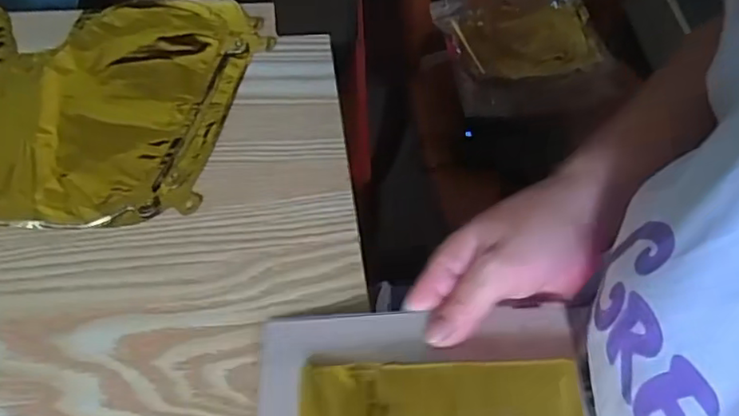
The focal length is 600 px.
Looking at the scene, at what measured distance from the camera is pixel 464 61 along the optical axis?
33.77 inches

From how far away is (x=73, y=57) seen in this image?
438mm

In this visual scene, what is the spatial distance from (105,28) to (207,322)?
0.26 m

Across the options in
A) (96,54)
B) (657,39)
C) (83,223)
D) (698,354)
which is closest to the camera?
(698,354)

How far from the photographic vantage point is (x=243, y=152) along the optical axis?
41.3cm

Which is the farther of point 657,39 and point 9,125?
point 657,39

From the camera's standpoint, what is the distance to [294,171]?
0.41 m

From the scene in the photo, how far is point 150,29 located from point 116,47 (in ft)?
0.10

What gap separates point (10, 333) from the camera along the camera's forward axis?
1.083 ft

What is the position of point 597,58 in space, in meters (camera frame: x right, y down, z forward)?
(0.341, -0.224, 0.902)

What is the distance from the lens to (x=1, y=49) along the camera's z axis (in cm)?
44.3

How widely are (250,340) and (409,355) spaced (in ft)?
0.29

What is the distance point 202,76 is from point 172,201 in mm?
109

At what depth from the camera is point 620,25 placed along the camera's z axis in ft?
3.49

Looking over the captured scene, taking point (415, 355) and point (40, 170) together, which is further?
point (40, 170)

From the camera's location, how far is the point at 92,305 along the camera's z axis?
34.4 cm

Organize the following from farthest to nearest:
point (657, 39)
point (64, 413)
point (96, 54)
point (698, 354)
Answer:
point (657, 39)
point (96, 54)
point (64, 413)
point (698, 354)

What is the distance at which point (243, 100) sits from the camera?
1.437 ft

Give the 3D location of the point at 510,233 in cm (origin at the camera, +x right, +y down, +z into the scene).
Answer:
(7.3, 1.3, 31.8)

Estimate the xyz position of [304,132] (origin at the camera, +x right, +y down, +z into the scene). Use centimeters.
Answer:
(-4.6, -5.4, 42.4)

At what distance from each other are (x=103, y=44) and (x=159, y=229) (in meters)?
0.17

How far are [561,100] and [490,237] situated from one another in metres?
0.58

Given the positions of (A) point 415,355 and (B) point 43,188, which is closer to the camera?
(A) point 415,355
